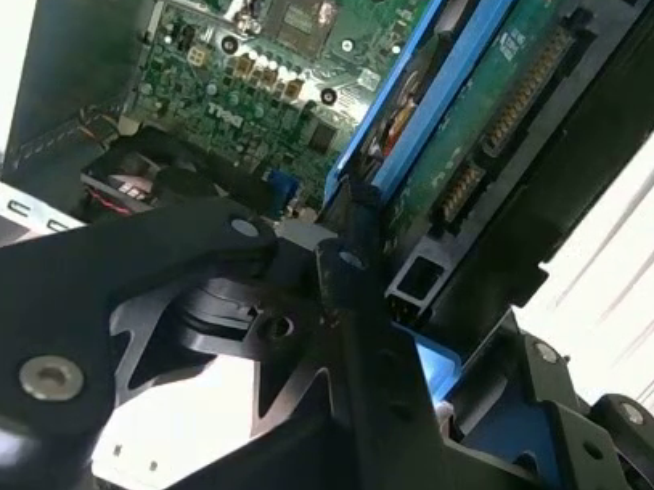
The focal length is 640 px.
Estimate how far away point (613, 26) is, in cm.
10.3
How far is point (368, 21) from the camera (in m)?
0.41
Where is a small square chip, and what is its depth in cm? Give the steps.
Location: (302, 15)
Opposite edges: (271, 5), (328, 33)
Size in pixels = sqrt((328 - 271)^2 + (33 - 5)^2) = 64 px
Physical size: about 4.1 cm
Distance = focal length * physical size / size in pixels = 640 * 4.1 / 64 = 41.0 cm
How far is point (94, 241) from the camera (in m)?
0.09
